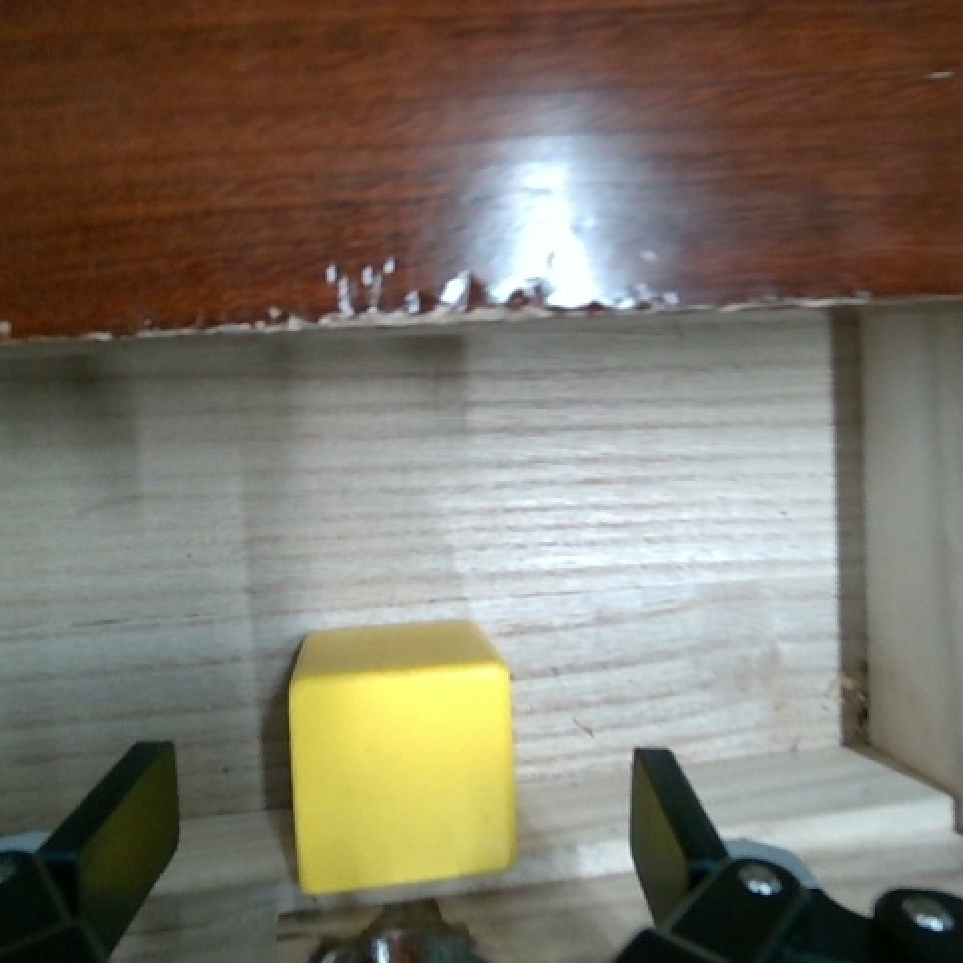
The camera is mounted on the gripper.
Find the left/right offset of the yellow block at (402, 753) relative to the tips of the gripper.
left: 0.3 centimetres

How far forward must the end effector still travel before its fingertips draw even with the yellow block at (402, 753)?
1.6 centimetres

